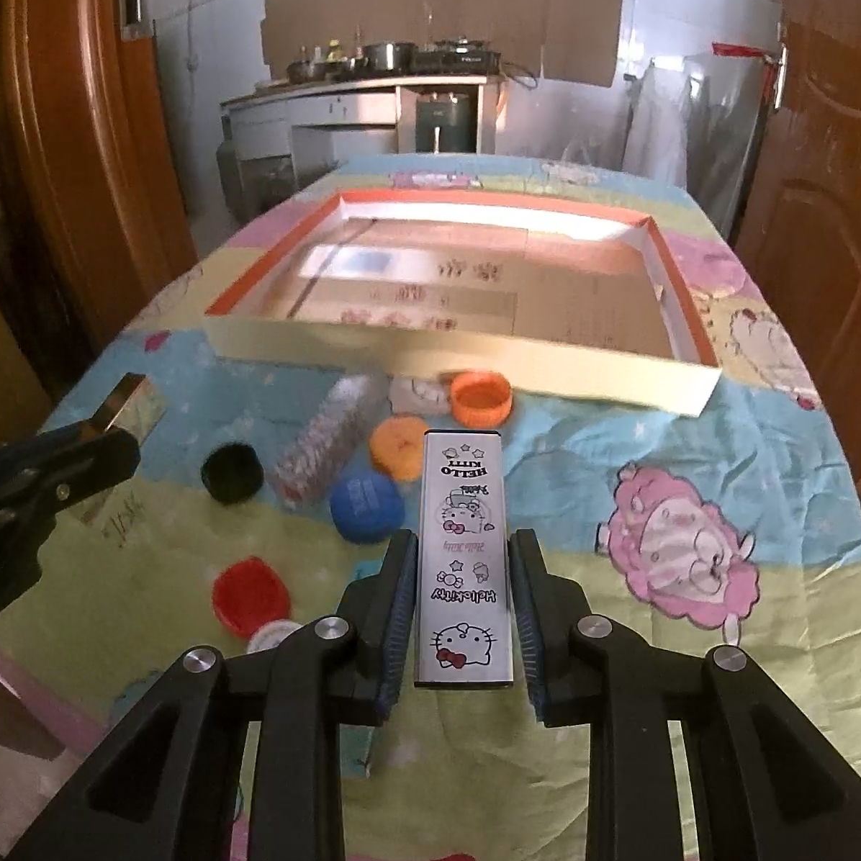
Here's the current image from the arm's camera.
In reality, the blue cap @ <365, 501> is 2.9 cm wide.
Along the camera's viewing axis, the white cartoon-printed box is 10.8 cm out.
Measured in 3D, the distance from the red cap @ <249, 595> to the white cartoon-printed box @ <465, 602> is 9.3 cm.
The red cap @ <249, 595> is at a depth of 14.6 cm.
